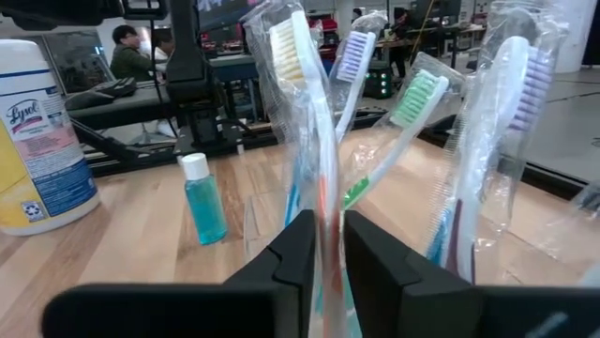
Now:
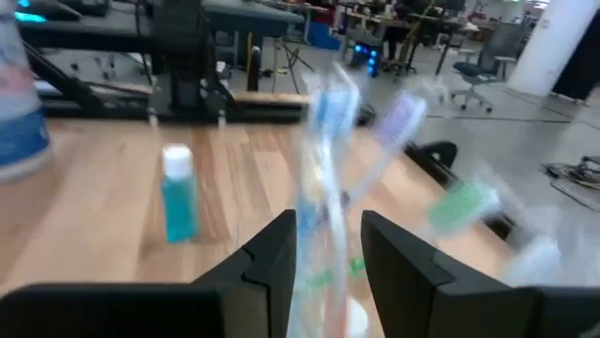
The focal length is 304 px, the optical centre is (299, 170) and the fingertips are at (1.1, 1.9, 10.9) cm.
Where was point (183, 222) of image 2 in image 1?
[212, 226]
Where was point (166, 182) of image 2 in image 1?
[188, 186]
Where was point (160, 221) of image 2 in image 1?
[193, 232]
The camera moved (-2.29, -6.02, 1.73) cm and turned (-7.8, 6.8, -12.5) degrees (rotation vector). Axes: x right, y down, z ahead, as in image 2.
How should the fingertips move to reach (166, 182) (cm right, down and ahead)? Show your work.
Match in image 1: (188, 186)
Lens distortion: small
Without the rotation = (188, 186) rotated by (7.8, -6.8, 12.5) degrees = (148, 115)
Parallax in y = 115 - 182 = -67 px
Pixels from centre = 115 - 170 = -55 px
Depth = (focal length × move down - pixels from centre × move ahead) / parallax = (304 × (-6.02) - (-55) × 1.73) / (-67) = (-1830.08 - (-95.15)) / (-67) = -1734.93 / (-67) = 25.9 cm
Right of the camera = (x - centre x) × depth / focal length = (166 - 299) × 25.9 / 304 = -11.3 cm
Down from the camera = (y - centre y) × depth / focal length = (182 - 170) × 25.9 / 304 = 1.0 cm
Offset = (right, down, depth) - fingertips = (-11.3, 1.0, 25.9) - (1.1, 1.9, 10.9) = (-12.4, -0.9, 15.0) cm
Between the fingers? no
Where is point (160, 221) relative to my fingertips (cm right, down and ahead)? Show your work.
Match in image 1: (193, 232)
Lens distortion: small
Without the rotation = (193, 232) rotated by (7.8, -6.8, 12.5) degrees = (146, 163)
Parallax in y = 163 - 221 = -58 px
Pixels from centre = 163 - 170 = -7 px
Depth = (focal length × move down - pixels from centre × move ahead) / parallax = (304 × (-6.02) - (-7) × 1.73) / (-58) = (-1830.08 - (-12.11)) / (-58) = -1817.97 / (-58) = 31.3 cm
Right of the camera = (x - centre x) × depth / focal length = (160 - 299) × 31.3 / 304 = -14.3 cm
Down from the camera = (y - centre y) × depth / focal length = (221 - 170) × 31.3 / 304 = 5.3 cm
Offset = (right, down, depth) - fingertips = (-14.3, 5.3, 31.3) - (1.1, 1.9, 10.9) = (-15.4, 3.4, 20.4) cm
Between the fingers? no
